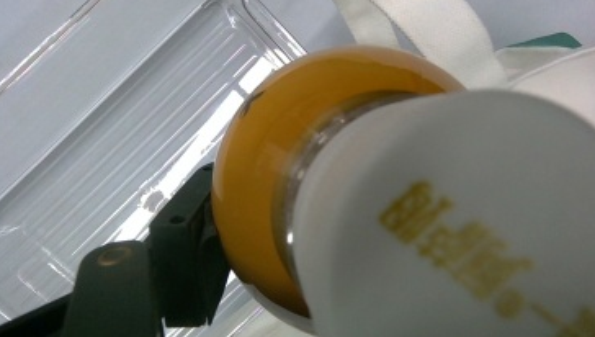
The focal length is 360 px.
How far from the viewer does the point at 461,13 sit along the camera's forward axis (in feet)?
0.401

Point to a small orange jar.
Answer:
(295, 184)

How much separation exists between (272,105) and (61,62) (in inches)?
8.47

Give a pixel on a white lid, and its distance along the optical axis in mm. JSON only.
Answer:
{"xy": [489, 224], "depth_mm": 47}

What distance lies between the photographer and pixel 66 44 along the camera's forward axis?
0.233 meters

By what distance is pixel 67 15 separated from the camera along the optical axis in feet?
0.759

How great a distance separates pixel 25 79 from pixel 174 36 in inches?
3.91

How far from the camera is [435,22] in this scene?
12.4cm

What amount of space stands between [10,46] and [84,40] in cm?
4.6

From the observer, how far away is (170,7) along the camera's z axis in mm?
232

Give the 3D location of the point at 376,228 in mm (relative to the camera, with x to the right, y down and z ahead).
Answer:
(11, 8, 50)

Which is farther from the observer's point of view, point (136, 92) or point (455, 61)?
point (136, 92)

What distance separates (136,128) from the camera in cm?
24.0

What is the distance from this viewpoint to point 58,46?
0.233 metres

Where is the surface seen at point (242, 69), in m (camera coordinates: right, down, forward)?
(-0.036, -0.066, 0.238)

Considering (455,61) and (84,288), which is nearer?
(84,288)

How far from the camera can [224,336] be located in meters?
0.258

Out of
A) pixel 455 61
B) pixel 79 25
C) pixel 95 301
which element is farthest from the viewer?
pixel 79 25

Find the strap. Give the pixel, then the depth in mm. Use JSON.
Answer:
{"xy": [409, 12], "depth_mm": 125}

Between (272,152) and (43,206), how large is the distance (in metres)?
0.231
